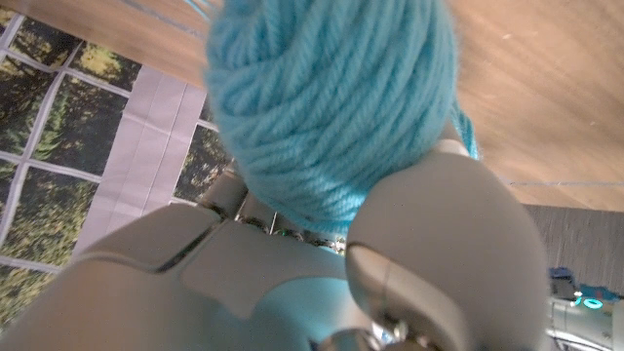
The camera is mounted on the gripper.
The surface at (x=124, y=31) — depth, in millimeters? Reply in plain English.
Looking through the camera, the surface at (x=124, y=31) is about 406 mm away.
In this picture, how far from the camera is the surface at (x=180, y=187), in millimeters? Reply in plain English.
The z-distance from the camera to the surface at (x=180, y=187) is 561 mm.
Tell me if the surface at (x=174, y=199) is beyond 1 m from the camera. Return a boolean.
False
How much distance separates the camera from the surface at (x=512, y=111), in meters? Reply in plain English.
The camera is separated from the surface at (x=512, y=111) by 0.294 m.
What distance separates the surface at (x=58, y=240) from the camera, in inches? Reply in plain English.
The surface at (x=58, y=240) lies at roughly 19.2 in from the camera.
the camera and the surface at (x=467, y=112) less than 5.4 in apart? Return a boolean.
False
